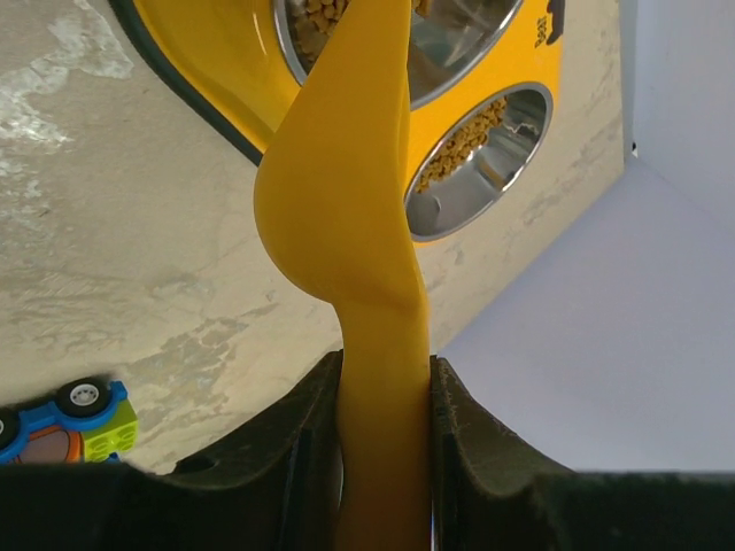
Camera-to-pixel x=0, y=55 range?
A. 0.179 metres
B. 0.106 metres
Answer:
A
Am I right that pixel x=349, y=271 is closer to the camera than pixel x=192, y=371, or not?
A. No
B. Yes
Answer:
B
Work out how far pixel x=679, y=224 is from the camera's viewpoint.
A. 1.094 metres
B. 1.608 metres
C. 2.362 metres
D. 0.744 metres
Answer:
D
depth from camera for pixel x=598, y=184
A. 0.733 metres
B. 3.426 metres
C. 0.339 metres
D. 1.584 metres
Answer:
A
Find the depth of pixel x=56, y=240.
A. 0.587 metres
B. 0.379 metres
C. 0.245 metres
D. 0.159 metres
Answer:
C
